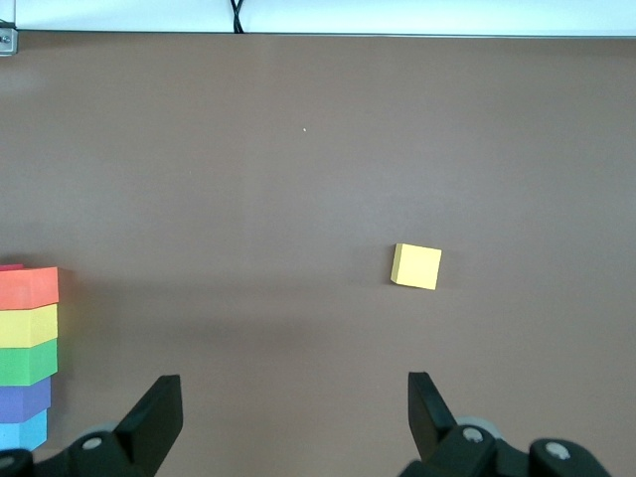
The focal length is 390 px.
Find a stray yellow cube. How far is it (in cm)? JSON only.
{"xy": [417, 267], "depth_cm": 58.7}
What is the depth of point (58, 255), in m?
0.667
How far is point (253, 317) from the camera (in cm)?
65.6
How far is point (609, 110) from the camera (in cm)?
63.1
